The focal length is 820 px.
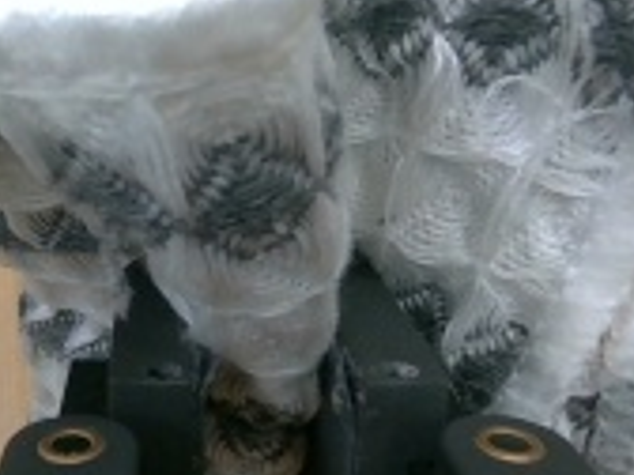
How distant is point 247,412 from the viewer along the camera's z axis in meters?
0.086

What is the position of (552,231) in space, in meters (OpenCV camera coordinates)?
(0.024, 0.000, 0.090)

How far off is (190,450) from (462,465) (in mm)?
24

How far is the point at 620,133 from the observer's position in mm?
87

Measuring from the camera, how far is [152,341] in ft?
0.258

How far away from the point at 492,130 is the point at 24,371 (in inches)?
6.67

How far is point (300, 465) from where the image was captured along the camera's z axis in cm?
9.1

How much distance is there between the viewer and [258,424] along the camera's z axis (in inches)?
3.41

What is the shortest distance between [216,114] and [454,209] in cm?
3.2

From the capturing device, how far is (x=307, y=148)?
7.1 cm

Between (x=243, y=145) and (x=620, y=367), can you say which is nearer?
(x=243, y=145)

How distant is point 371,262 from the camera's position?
3.69 inches

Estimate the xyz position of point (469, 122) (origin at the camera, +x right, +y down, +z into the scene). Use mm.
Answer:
(14, -11, 85)

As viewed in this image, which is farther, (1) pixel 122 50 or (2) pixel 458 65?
(2) pixel 458 65

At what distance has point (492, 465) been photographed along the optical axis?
0.071 m

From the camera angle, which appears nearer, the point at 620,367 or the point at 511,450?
the point at 511,450

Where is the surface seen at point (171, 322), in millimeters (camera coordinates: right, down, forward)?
(-15, 9, 82)

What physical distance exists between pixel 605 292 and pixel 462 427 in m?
0.026

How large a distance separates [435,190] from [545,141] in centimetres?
1.1

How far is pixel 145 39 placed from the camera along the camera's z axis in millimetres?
61

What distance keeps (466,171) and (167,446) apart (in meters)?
0.040
